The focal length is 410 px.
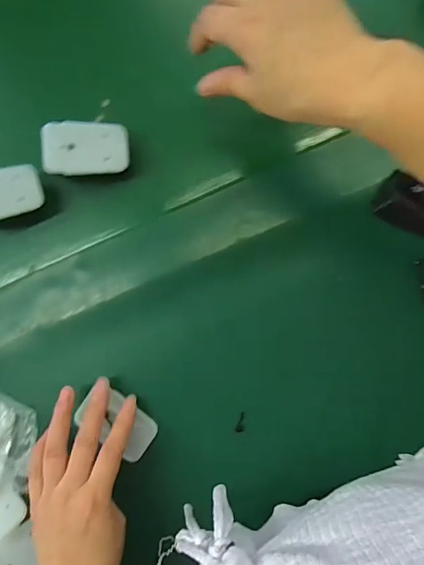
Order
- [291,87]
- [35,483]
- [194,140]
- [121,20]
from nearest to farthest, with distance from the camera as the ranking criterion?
[291,87], [35,483], [121,20], [194,140]

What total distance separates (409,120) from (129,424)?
0.290 metres

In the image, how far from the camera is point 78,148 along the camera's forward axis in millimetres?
351

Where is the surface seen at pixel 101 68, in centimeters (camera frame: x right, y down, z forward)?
(-15.8, -30.4, 59.7)

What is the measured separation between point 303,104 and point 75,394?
282 mm

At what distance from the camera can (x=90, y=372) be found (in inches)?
14.22

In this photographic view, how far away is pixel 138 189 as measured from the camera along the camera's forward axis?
435mm

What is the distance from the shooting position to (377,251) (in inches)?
14.04

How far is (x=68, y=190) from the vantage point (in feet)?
1.293

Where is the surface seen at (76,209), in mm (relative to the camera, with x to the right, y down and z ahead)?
(-138, -74, 417)

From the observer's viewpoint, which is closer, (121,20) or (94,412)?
(94,412)

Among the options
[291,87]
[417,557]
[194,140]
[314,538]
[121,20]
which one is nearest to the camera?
[417,557]

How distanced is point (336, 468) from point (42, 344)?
0.281m

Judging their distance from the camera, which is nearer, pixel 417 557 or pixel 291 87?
pixel 417 557

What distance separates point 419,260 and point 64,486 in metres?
0.337

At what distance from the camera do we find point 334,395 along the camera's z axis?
1.168 feet

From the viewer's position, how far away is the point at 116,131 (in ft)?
1.160

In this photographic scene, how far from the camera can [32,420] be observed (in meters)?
0.360

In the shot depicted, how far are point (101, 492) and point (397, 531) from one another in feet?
0.669

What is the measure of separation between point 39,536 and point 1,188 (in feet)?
0.919

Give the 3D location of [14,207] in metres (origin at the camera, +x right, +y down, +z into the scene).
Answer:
(-0.172, -0.065, 0.359)

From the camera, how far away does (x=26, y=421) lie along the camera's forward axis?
360 millimetres
